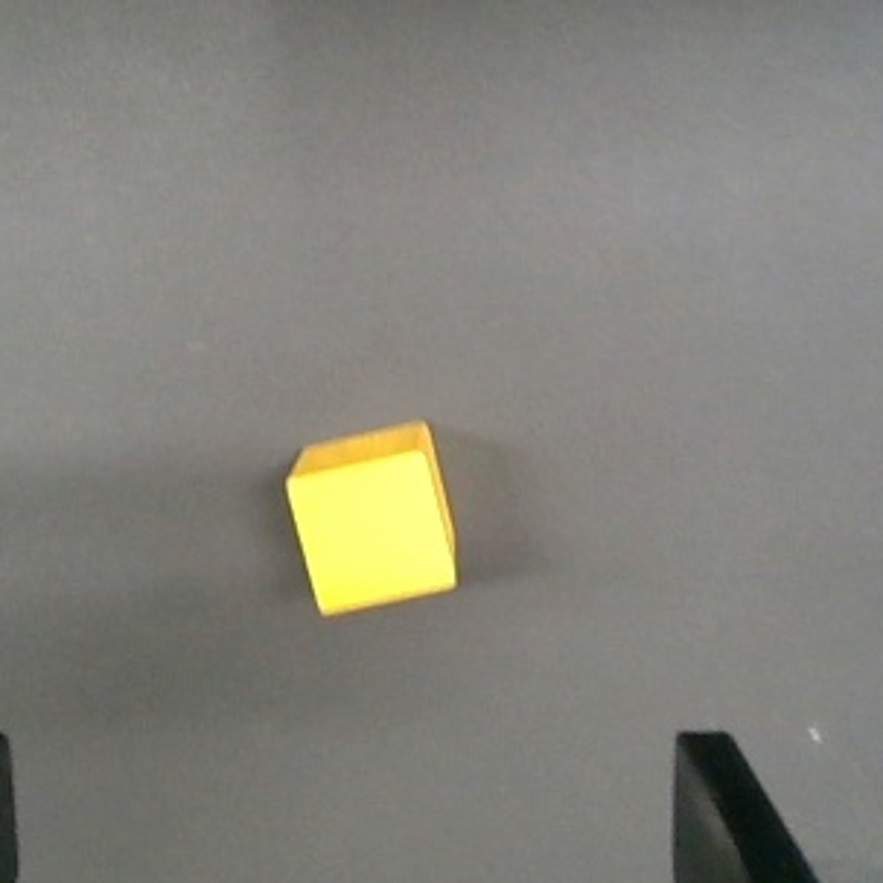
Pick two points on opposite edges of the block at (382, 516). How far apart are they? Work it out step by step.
Real size ≈ 5.4 cm
Opposite edges: (296, 536), (450, 502)
Apparent size = √((450 − 296)² + (536 − 502)²) = 158 px
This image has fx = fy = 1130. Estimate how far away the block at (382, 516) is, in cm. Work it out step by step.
Distance from the camera = focal length × real size ÷ apparent size = 1130 × 5.4 ÷ 158 = 38.6 cm
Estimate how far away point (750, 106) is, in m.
0.415
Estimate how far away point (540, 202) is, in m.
0.422
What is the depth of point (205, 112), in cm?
42.0
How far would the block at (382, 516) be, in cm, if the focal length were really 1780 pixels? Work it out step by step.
Distance from the camera = focal length × real size ÷ apparent size = 1780 × 5.4 ÷ 158 = 60.8 cm
